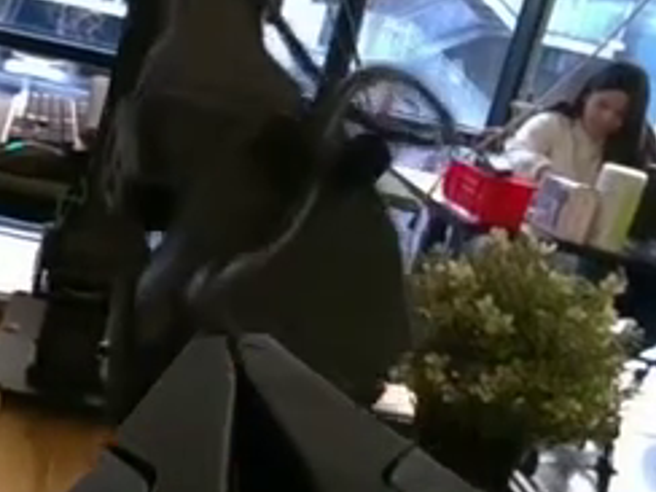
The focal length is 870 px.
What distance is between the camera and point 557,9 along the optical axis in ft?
12.31

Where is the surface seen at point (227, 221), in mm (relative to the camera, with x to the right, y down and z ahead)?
(-27, -6, 229)

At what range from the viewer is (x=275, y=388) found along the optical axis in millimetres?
89

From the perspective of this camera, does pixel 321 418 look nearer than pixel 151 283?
Yes

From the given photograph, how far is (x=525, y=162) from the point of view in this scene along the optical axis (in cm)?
303.5

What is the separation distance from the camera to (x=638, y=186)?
2.58 metres

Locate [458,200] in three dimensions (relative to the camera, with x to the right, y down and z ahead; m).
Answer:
(0.348, -0.129, 2.554)

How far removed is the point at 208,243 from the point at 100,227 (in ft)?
1.38

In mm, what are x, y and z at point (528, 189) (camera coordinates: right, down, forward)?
(523, -155, 2500)

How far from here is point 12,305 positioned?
2.511 feet

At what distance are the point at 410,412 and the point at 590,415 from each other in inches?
7.25

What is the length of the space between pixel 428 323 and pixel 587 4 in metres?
3.43

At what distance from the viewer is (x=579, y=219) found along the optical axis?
256.4 centimetres

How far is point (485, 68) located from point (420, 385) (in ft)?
10.72

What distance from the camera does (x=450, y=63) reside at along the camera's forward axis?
3708mm

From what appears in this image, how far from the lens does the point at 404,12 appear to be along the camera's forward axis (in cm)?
363.3

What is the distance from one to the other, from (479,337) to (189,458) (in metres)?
0.55

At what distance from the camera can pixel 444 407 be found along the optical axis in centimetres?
63.0

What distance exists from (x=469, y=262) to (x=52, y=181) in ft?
2.11
